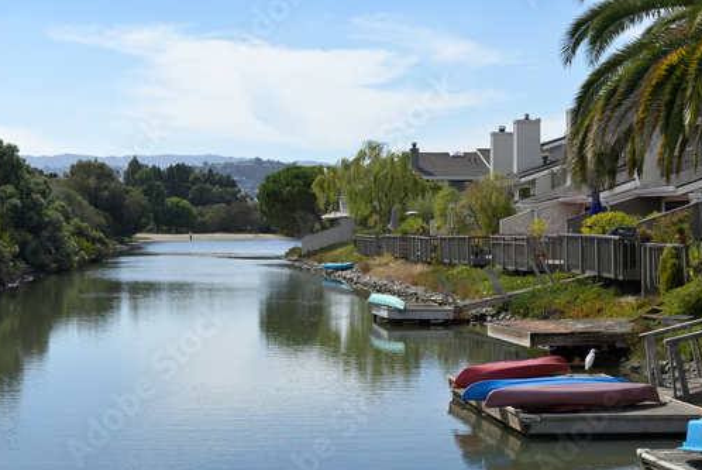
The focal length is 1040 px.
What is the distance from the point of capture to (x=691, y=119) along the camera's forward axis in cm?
1845

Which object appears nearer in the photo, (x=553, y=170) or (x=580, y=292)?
(x=580, y=292)

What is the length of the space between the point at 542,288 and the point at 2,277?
34179 millimetres

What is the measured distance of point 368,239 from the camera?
240ft

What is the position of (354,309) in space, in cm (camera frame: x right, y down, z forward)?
(10, 331, 4664)

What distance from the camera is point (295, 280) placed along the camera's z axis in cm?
6937

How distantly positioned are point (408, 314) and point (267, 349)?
7848 millimetres

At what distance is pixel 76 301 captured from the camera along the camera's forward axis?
51075mm

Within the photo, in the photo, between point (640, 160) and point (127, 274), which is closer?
point (640, 160)

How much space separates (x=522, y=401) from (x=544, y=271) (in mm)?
19709

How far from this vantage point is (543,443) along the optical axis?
18.7m

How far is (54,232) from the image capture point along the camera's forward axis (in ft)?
241

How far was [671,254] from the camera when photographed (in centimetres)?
2754

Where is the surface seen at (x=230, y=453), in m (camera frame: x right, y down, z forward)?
(-2.10, 3.78, 17.94)

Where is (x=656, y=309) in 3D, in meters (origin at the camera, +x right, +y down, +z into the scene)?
(7.54, 1.85, 27.19)

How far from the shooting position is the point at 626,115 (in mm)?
19991

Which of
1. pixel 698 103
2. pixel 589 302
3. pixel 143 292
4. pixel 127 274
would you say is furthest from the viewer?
pixel 127 274

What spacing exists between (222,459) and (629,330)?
41.1 ft

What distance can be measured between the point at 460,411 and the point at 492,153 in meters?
51.6

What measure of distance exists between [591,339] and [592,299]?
214 inches

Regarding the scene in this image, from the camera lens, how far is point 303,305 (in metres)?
49.0

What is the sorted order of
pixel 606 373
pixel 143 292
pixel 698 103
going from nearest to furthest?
pixel 698 103 → pixel 606 373 → pixel 143 292

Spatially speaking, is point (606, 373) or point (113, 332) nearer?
point (606, 373)
